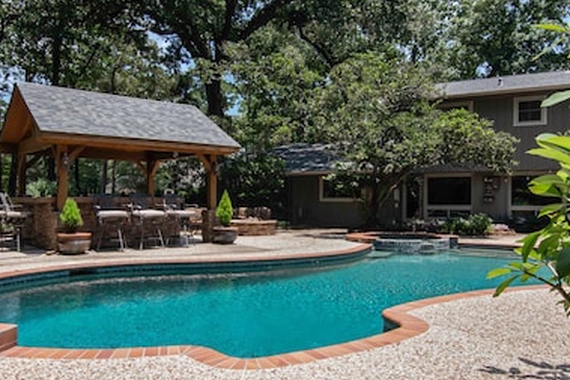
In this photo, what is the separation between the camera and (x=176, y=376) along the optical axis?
3.59 meters

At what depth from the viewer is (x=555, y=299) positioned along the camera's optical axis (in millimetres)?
6558

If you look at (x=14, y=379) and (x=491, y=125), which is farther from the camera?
(x=491, y=125)

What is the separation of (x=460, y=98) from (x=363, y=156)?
6.19 metres

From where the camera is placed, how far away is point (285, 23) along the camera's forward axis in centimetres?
2375

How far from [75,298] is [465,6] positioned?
30.2 m

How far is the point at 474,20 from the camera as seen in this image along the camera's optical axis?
28366 mm

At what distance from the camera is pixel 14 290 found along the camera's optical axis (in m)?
7.59

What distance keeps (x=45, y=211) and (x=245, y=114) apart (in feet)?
34.1

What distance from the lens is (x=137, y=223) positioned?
1253 cm

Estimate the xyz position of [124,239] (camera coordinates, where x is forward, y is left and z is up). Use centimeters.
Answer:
(1250, 431, -134)

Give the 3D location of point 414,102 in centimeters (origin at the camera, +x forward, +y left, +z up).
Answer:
(1623, -429, 287)

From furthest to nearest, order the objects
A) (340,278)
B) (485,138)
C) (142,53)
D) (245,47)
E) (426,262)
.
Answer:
(142,53) > (245,47) > (485,138) > (426,262) > (340,278)

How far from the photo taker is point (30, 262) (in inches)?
360

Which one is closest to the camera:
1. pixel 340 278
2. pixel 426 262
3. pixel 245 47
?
pixel 340 278

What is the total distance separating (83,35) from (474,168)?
18.2 m

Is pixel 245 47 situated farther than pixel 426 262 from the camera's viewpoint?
Yes

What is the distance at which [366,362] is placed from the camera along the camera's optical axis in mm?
3919

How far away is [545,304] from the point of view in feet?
20.6

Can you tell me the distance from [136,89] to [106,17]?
789cm

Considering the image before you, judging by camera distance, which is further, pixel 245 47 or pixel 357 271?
pixel 245 47

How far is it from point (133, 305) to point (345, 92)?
38.7ft

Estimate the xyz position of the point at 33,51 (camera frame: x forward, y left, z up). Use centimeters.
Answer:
(2236, 1183, 647)
